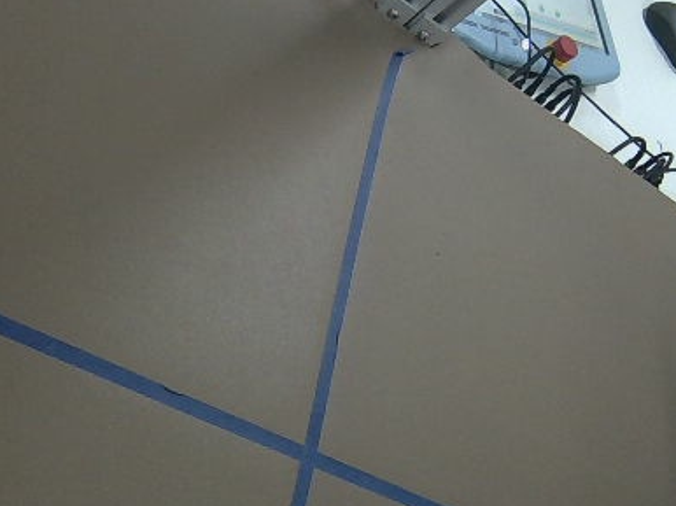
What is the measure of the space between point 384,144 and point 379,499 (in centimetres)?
26.4

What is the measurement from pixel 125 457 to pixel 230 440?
0.209ft

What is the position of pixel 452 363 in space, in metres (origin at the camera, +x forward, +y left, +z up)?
(0.586, -0.082, -0.079)

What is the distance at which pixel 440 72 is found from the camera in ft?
2.277

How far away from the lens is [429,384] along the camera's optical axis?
0.565m

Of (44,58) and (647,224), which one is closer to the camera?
(44,58)

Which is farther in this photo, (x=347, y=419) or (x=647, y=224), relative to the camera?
(x=647, y=224)

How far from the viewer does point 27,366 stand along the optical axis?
0.413m

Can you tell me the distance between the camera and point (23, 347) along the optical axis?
0.415 meters

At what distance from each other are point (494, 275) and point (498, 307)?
26mm

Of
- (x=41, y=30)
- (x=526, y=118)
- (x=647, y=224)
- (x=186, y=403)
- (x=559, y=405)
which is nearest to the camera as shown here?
(x=186, y=403)

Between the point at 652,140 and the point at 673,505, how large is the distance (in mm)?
545

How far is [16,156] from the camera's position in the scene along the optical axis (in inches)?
17.73

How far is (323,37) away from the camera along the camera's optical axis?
0.625 m

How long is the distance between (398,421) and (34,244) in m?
0.257

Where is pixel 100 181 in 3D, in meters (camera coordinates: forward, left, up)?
(0.475, 0.140, 0.042)

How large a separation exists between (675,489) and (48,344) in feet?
1.714

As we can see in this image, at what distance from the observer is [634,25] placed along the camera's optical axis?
1.147m

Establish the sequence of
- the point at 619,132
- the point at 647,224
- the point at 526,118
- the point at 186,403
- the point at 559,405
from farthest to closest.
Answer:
1. the point at 619,132
2. the point at 647,224
3. the point at 526,118
4. the point at 559,405
5. the point at 186,403

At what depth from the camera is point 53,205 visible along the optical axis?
1.483 feet

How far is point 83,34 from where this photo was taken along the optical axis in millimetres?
503

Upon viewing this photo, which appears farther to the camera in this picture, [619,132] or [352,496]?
[619,132]

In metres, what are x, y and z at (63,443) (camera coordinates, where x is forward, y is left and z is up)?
(0.410, 0.140, -0.098)
